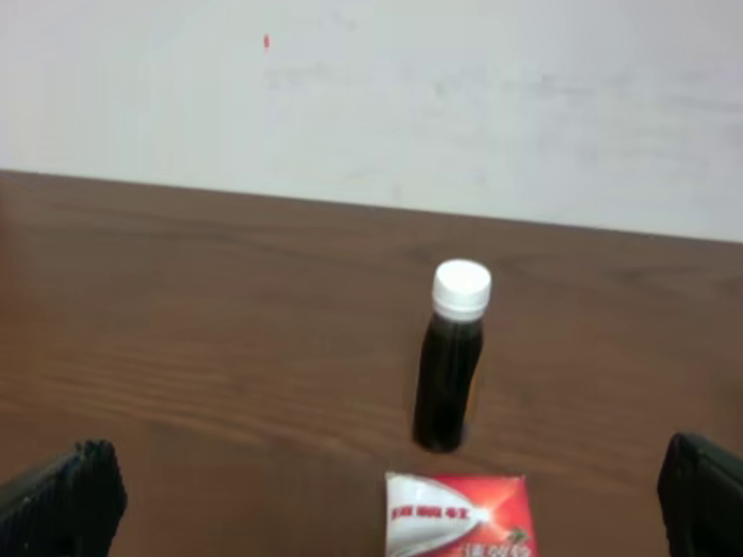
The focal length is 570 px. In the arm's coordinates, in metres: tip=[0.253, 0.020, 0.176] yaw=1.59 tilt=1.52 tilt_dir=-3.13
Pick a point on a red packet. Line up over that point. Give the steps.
Red packet: pixel (457, 515)
Where the gripper would land: below the picture
Offset right in the picture ≈ 0.048 m
Offset up in the picture ≈ 0.105 m
Picture right, in the arm's axes = (cos(yaw), sin(yaw)) = (cos(1.59), sin(1.59)) = (-0.019, 1.000)
Picture up, in the arm's axes = (-sin(yaw), cos(yaw)) = (-1.000, -0.019)
Move = offset right × picture right + offset up × picture up = 0.048 × (-0.019, 1.000) + 0.105 × (-1.000, -0.019) = (-0.106, 0.046) m
Target = tip + move = (0.253, 0.020) + (-0.106, 0.046) = (0.147, 0.066) m
Length of the move = √((-0.106)² + 0.046²) = 0.116 m
Lined up before the move (within 0.02 m)? 0.116 ≥ 0.02, so no
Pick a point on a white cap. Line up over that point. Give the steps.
White cap: pixel (462, 283)
Where the gripper would land: below the picture
Offset right in the picture ≈ 0.050 m
Offset up in the picture ≈ 0.185 m
Picture right, in the arm's axes = (cos(yaw), sin(yaw)) = (cos(1.59), sin(1.59)) = (-0.019, 1.000)
Picture up, in the arm's axes = (-sin(yaw), cos(yaw)) = (-1.000, -0.019)
Move = offset right × picture right + offset up × picture up = 0.050 × (-0.019, 1.000) + 0.185 × (-1.000, -0.019) = (-0.186, 0.046) m
Target = tip + move = (0.253, 0.020) + (-0.186, 0.046) = (0.067, 0.066) m
Length of the move = √((-0.186)² + 0.046²) = 0.192 m
Lined up before the move (within 0.02 m)? 0.192 ≥ 0.02, so no
